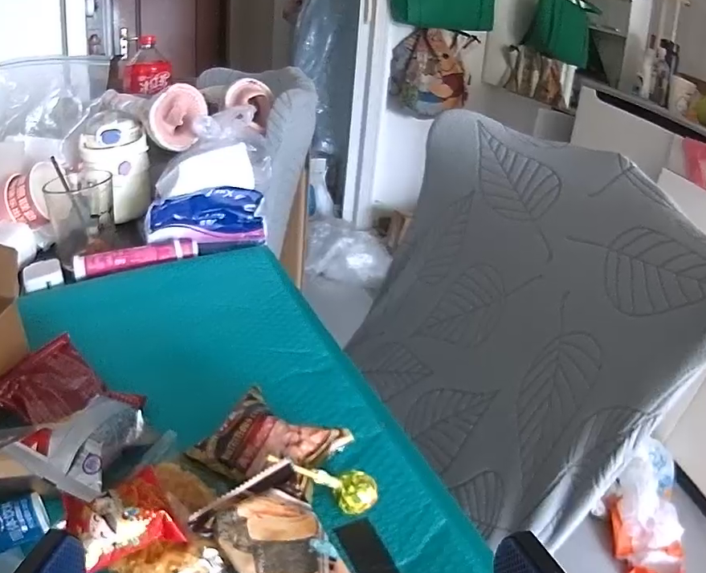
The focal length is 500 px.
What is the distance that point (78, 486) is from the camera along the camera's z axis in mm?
210

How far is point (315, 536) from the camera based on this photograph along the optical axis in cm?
23.7

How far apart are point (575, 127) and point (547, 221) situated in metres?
1.275

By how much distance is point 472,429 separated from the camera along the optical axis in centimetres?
50.9

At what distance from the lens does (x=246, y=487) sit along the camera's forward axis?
0.247 meters

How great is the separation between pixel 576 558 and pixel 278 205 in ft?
3.604

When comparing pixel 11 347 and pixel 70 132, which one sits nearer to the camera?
pixel 11 347

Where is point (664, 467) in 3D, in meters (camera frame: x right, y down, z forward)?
(0.983, 0.488, 1.232)

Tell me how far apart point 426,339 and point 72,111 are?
595mm

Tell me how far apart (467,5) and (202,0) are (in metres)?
2.513

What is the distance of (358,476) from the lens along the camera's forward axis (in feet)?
0.949

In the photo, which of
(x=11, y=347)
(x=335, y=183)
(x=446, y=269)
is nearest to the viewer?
(x=11, y=347)

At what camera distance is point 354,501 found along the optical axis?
11.03 inches

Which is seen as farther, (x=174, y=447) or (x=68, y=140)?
(x=68, y=140)

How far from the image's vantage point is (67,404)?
0.307 m

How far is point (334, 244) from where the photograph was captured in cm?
200.2

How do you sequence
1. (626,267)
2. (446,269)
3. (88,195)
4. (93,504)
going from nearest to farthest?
(93,504) < (626,267) < (88,195) < (446,269)

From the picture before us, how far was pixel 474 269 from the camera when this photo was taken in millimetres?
567

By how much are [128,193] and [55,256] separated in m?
0.134

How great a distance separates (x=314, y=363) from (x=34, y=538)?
10.29 inches

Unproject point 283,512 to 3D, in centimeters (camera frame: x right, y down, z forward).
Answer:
(-3.6, 12.0, 24.2)

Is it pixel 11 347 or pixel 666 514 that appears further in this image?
pixel 666 514

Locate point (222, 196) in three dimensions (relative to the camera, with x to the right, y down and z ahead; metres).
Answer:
(-0.155, -0.114, 0.584)
